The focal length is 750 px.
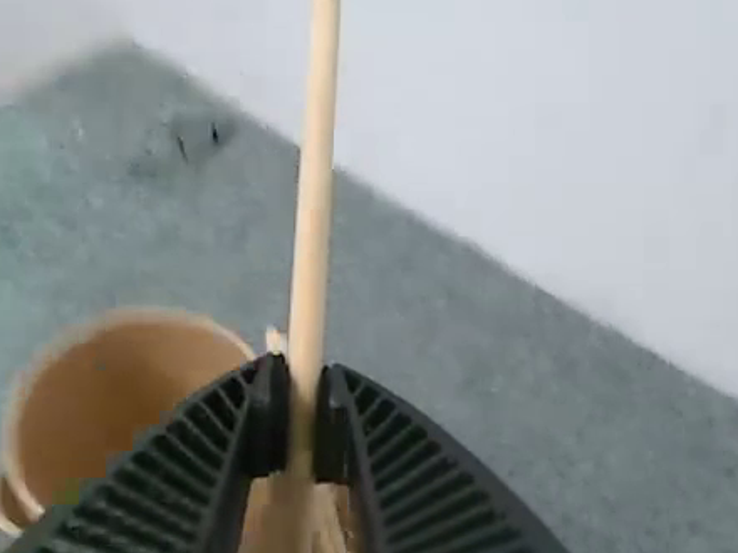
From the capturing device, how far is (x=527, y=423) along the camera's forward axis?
1.394 feet

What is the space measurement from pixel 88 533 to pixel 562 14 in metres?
0.377

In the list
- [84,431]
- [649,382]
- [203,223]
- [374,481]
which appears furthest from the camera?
[203,223]

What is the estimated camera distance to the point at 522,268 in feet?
1.705

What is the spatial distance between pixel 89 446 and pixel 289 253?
255 mm

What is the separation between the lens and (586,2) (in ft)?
1.258

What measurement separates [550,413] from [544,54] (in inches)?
7.89

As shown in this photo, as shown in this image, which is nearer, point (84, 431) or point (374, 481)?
point (374, 481)

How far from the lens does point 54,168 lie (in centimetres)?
56.7

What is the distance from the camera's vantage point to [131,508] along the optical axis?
0.300 ft

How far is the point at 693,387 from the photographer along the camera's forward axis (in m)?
0.441

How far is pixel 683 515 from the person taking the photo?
1.280 feet

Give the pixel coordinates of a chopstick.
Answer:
(312, 84)

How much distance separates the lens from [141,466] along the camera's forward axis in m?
0.098

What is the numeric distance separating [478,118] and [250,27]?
0.208m

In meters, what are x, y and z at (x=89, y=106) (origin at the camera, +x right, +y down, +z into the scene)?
(-0.231, -0.141, 0.619)

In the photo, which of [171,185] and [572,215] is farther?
[171,185]

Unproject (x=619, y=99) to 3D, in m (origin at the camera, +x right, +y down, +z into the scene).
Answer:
(0.134, -0.095, 0.402)
